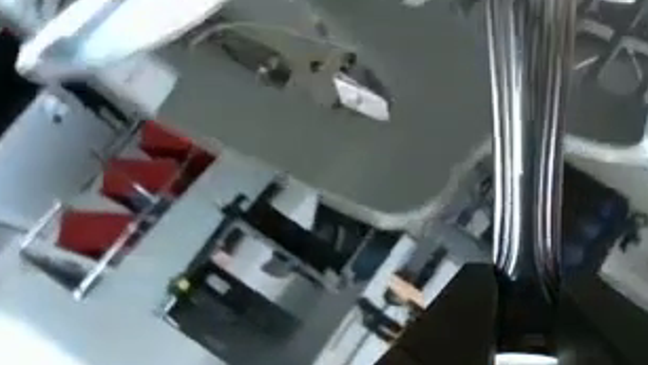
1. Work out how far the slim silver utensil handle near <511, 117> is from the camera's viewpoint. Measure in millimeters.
about 91 millimeters
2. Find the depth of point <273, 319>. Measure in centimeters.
about 325.1 centimeters
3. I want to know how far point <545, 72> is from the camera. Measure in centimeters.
about 8.8 centimeters
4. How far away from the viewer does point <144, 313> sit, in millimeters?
about 4213 millimeters
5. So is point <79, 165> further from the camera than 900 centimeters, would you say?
no
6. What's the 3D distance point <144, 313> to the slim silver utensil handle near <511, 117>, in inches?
about 169.9 inches
